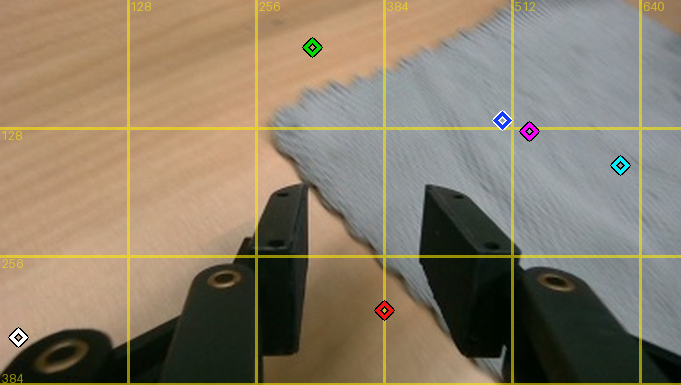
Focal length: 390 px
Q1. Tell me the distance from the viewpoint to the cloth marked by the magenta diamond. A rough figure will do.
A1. 0.17 m.

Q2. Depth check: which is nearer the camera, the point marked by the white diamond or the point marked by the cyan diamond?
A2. The point marked by the white diamond.

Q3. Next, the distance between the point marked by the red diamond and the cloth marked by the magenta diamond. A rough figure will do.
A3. 0.11 m.

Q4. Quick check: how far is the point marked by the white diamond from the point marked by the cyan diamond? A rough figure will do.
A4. 0.22 m.

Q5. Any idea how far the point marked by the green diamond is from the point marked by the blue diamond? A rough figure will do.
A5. 0.09 m.

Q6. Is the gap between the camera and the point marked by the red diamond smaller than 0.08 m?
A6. No.

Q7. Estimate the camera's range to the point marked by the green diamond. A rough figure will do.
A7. 0.17 m.

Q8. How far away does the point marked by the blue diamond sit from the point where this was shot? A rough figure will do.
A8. 0.17 m.

